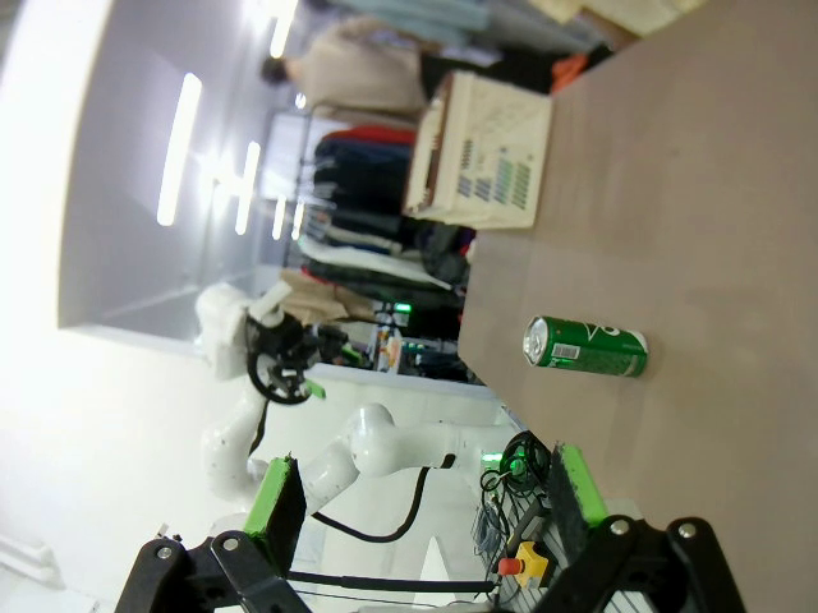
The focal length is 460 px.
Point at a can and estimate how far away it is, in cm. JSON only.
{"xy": [587, 346], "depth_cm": 43.6}
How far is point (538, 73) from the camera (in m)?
1.81
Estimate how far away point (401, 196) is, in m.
2.01
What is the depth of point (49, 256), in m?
1.59
